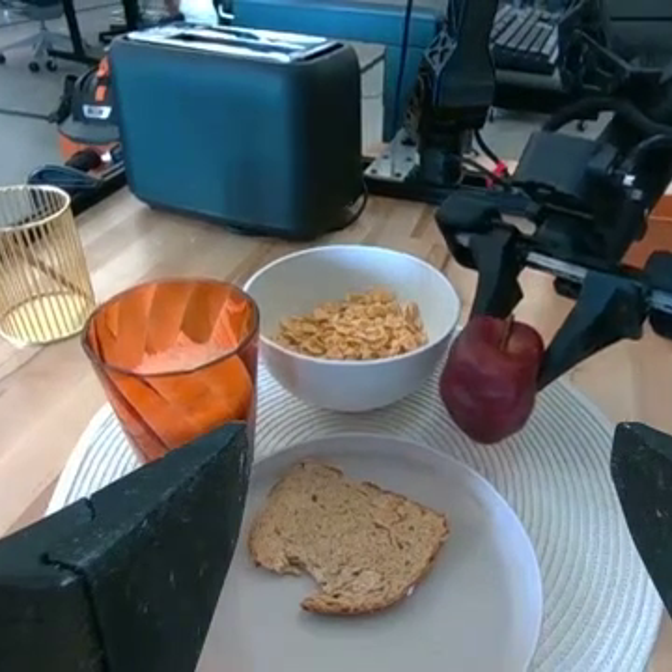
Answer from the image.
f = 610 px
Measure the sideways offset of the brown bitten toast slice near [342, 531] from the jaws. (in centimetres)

Laterally, the brown bitten toast slice near [342, 531] lies away from the gripper tips by 3 centimeters to the left.

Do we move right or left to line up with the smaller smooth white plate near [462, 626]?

Horizontally, the smaller smooth white plate near [462, 626] is offset from the gripper to the right.

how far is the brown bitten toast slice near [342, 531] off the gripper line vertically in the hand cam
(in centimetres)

Aligning the fingers with the brown bitten toast slice near [342, 531], as seen in the wrist camera, takes a vertical move of 15 centimeters down.

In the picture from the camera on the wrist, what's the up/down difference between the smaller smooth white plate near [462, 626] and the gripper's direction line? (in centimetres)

In the tool frame, the up-or-down offset from the tool line to the smaller smooth white plate near [462, 626] is 18 centimeters down.

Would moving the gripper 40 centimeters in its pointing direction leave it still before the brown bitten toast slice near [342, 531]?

No.

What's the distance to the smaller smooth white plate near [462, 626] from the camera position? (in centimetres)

The distance between the lens and the smaller smooth white plate near [462, 626] is 30 centimeters.

